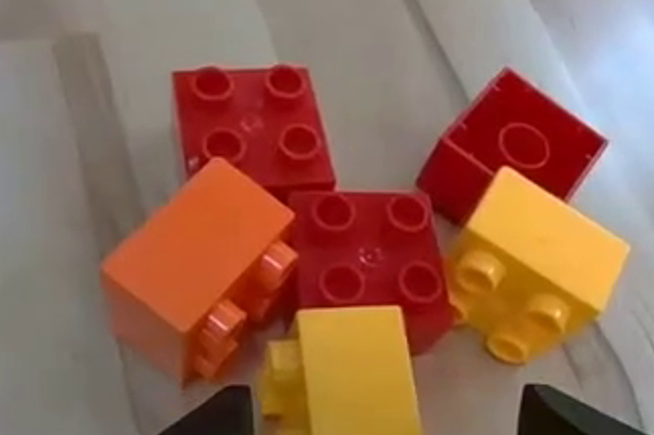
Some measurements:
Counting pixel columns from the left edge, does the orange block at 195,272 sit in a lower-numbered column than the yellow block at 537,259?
Yes.

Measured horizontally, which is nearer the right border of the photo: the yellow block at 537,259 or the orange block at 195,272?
The yellow block.

